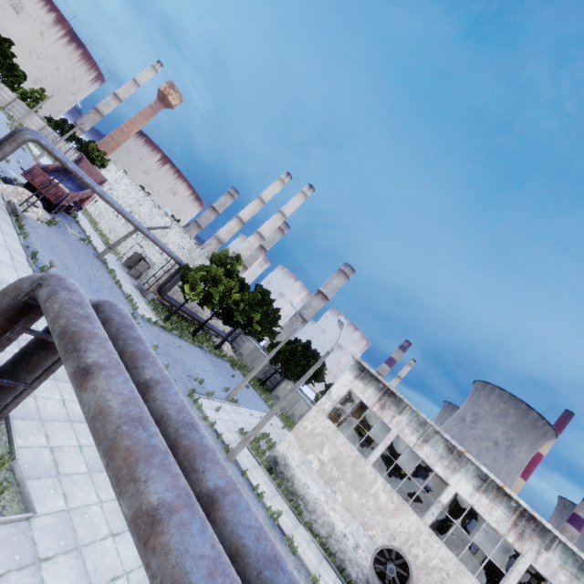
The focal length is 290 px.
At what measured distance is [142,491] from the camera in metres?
2.74

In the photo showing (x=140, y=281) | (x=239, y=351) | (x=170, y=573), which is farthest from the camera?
(x=239, y=351)

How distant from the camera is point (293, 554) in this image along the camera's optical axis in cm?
1441

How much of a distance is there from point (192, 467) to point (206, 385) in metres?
22.0

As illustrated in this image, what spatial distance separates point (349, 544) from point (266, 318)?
24577 millimetres

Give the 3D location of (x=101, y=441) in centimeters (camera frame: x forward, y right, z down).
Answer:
(307, -200, 157)

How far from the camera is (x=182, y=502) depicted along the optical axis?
275 centimetres

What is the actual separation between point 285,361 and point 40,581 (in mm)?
36229

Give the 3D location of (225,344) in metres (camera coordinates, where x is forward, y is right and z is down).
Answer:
(42.31, -9.59, 7.60)

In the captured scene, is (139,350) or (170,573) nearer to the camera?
(170,573)

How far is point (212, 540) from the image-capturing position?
2.63 metres

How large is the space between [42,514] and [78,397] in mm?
6608

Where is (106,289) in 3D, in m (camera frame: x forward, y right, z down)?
(23.25, -14.79, -0.18)

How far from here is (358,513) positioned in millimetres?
17781

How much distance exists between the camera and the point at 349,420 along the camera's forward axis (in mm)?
36719

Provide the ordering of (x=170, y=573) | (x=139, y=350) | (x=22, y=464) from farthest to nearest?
(x=22, y=464), (x=139, y=350), (x=170, y=573)

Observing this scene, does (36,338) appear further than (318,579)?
No

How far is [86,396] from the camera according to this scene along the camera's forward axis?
11.0 feet

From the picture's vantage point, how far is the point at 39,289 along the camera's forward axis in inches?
175

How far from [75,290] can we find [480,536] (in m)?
108

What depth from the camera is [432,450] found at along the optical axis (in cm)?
1814

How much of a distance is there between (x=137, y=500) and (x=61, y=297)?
3.13 meters

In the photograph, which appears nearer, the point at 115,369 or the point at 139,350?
the point at 115,369
